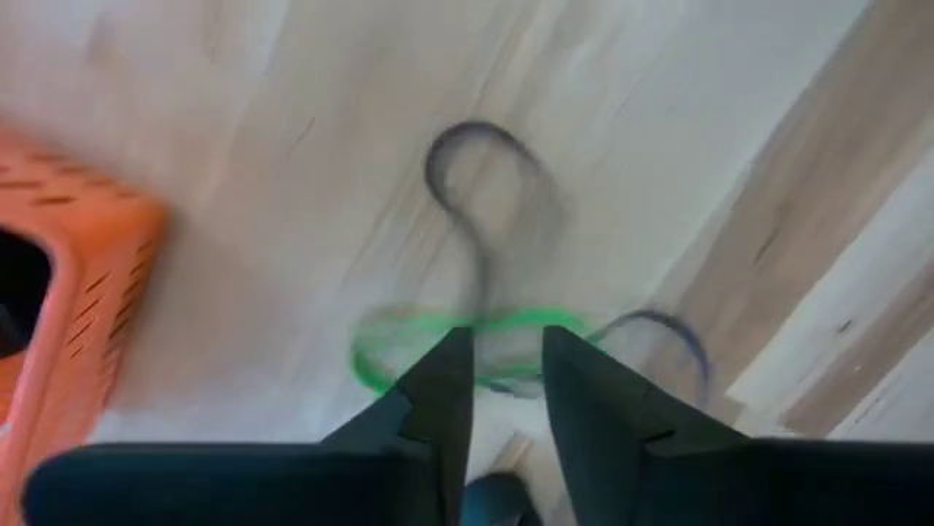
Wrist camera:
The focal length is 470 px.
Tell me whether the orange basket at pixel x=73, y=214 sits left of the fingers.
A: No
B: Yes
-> B: Yes
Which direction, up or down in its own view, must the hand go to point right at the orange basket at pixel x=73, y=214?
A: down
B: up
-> B: up
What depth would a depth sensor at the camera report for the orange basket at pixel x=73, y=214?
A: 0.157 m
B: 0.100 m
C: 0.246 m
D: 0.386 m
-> B: 0.100 m
